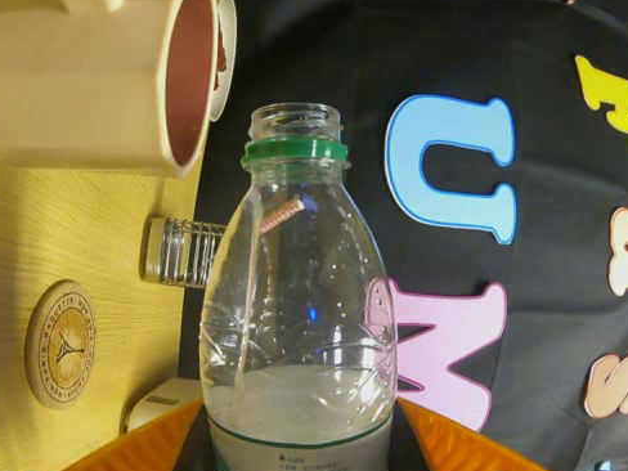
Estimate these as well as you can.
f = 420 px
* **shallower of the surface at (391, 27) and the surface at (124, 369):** The surface at (124, 369)
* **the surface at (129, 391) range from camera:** 14 in
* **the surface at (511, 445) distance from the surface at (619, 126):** 40 in
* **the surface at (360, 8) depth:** 32 in
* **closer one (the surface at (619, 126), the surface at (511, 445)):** The surface at (511, 445)
